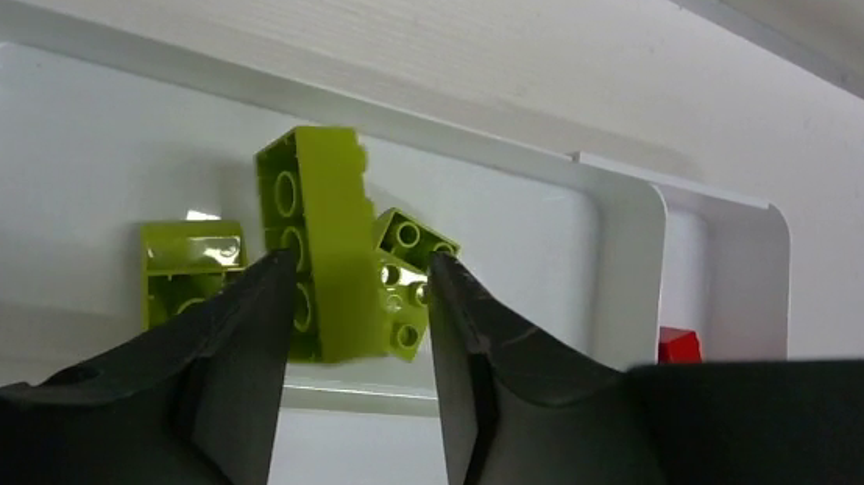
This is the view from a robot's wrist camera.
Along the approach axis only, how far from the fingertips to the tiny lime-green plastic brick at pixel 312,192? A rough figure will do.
1 inch

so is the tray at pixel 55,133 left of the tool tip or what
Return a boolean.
True

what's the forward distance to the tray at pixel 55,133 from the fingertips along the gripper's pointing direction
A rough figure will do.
2 inches

